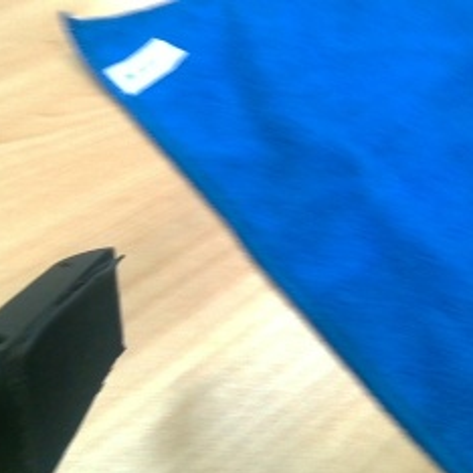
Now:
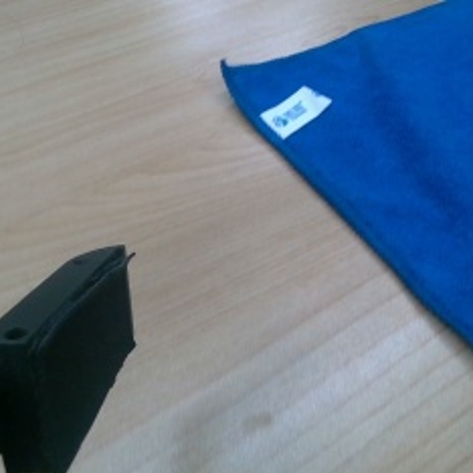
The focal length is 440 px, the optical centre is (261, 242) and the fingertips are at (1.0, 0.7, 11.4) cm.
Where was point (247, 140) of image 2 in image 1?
[93, 103]
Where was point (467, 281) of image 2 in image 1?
[307, 231]
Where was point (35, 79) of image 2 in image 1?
out of view
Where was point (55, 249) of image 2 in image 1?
out of view
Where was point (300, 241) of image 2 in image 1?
[137, 204]
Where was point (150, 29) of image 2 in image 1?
out of view
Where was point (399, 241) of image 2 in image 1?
[238, 195]
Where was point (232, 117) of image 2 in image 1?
[79, 77]
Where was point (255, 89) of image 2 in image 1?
[104, 44]
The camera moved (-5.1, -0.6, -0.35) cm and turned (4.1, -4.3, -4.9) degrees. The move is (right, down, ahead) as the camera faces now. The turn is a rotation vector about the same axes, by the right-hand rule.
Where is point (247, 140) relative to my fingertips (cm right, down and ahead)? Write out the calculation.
Same point in image 1: (93, 103)
Lens distortion: small
Without the rotation = (93, 103) rotated by (-4.1, 4.3, 4.9) degrees = (143, 128)
Parallax in x = 143 − 247 = -104 px
Pixels from centre = 143 − 261 = -118 px
Depth = (focal length × move right − pixels from centre × move ahead) ÷ parallax = (440 × (-5.1) − (-118) × (-0.35)) ÷ (-104) = (-2244 − 41.3) ÷ (-104) = -2285.3 ÷ (-104) = 22.0 cm
Right of the camera = (x − centre x) × depth ÷ focal length = (247 − 261) × 22.0 ÷ 440 = -0.7 cm
Down from the camera = (y − centre y) × depth ÷ focal length = (140 − 242) × 22.0 ÷ 440 = -5.1 cm
From the fingertips = (right, down, depth) − fingertips = (-0.7, -5.1, 22.0) − (1.0, 0.7, 11.4) = (-1.7, -5.8, 10.6) cm
If I closed now, would that point be between the fingertips? no
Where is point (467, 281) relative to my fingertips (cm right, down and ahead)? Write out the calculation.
Same point in image 1: (307, 231)
Lens distortion: small
Without the rotation = (307, 231) rotated by (-4.1, 4.3, 4.9) degrees = (340, 268)
Parallax in x = 340 − 467 = -127 px
Pixels from centre = 340 − 261 = 79 px
Depth = (focal length × move right − pixels from centre × move ahead) ÷ parallax = (440 × (-5.1) − 79 × (-0.35)) ÷ (-127) = (-2244 − (-27.65)) ÷ (-127) = -2216.35 ÷ (-127) = 17.5 cm
Right of the camera = (x − centre x) × depth ÷ focal length = (467 − 261) × 17.5 ÷ 440 = 8.2 cm
Down from the camera = (y − centre y) × depth ÷ focal length = (281 − 242) × 17.5 ÷ 440 = 1.6 cm
From the fingertips = (right, down, depth) − fingertips = (8.2, 1.6, 17.5) − (1.0, 0.7, 11.4) = (7.2, 0.9, 6.1) cm
If I closed now, would that point be between the fingertips? no
